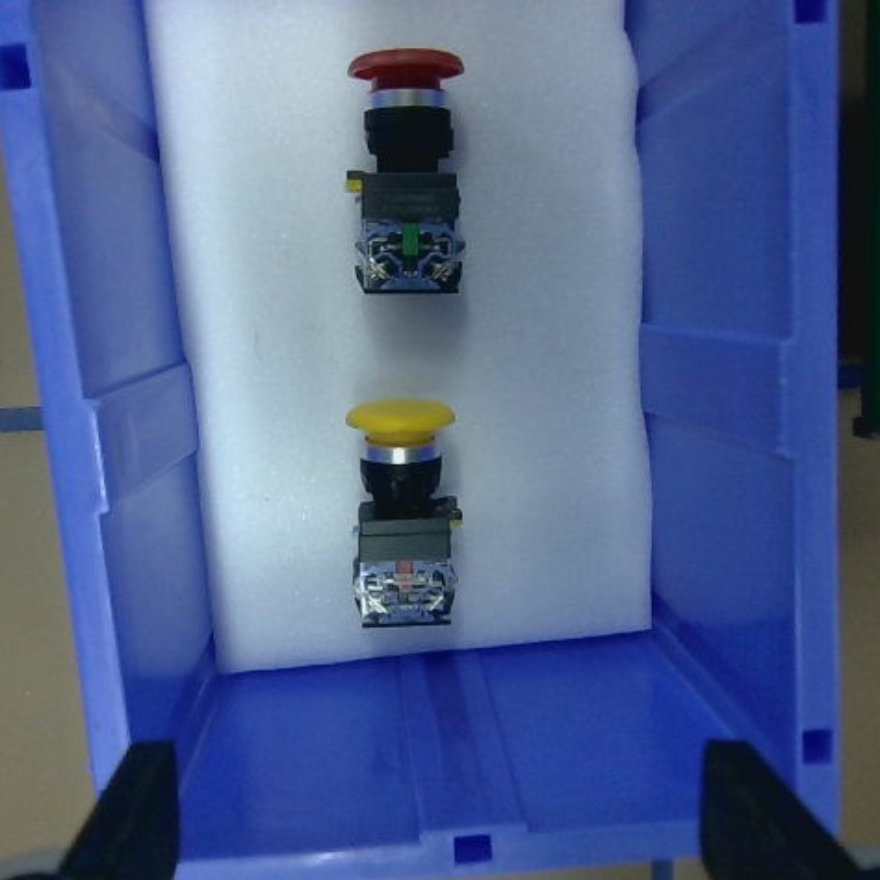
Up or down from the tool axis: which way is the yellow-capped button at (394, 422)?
up

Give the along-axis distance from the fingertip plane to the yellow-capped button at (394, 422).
136 millimeters

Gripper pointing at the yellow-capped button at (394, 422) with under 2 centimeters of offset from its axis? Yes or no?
no

